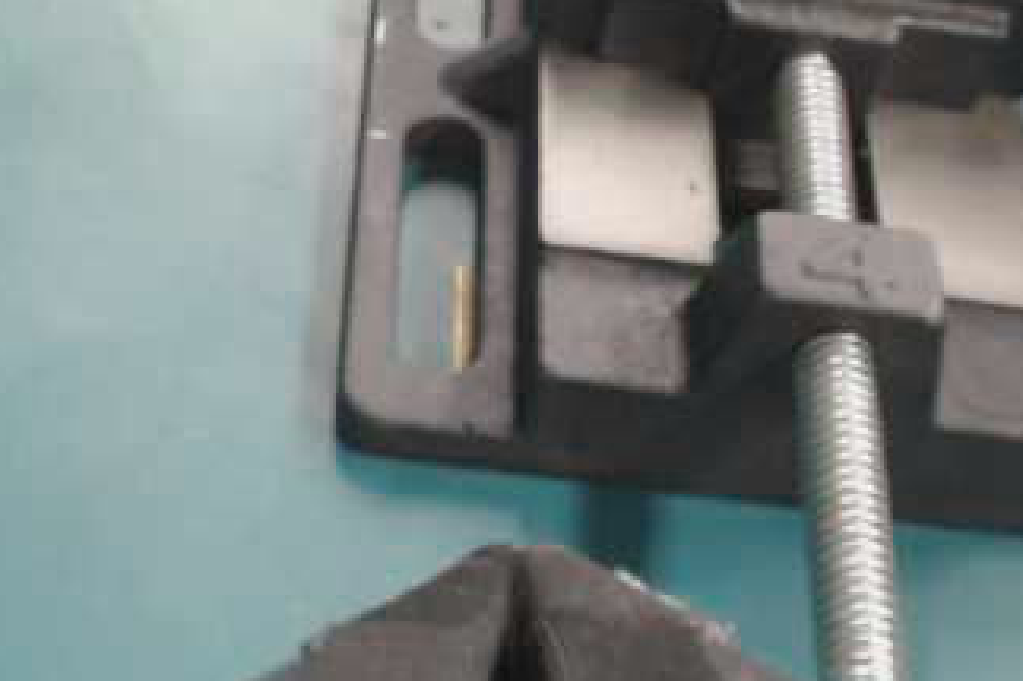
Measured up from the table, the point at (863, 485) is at 5 cm.
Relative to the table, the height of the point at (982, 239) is 3 cm.
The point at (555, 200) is 3 cm above the table.
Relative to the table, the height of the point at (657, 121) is 3 cm.
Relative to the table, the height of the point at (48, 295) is 0 cm.
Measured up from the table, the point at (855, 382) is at 5 cm.
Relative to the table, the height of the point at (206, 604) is 0 cm.
